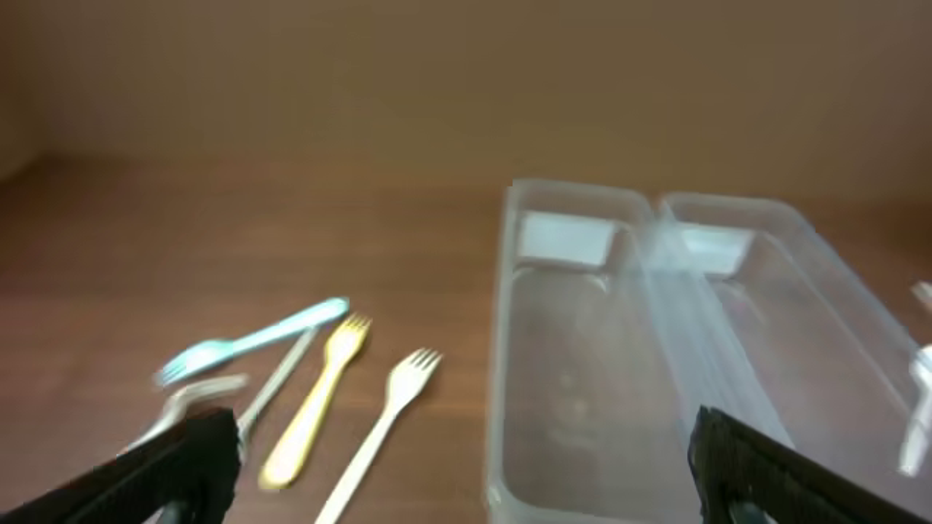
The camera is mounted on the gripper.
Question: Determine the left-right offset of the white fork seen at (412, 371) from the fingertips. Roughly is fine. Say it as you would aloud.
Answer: forty-five millimetres left

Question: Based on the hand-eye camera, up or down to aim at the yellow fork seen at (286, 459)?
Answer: down

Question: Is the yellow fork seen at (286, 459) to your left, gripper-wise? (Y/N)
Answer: Y

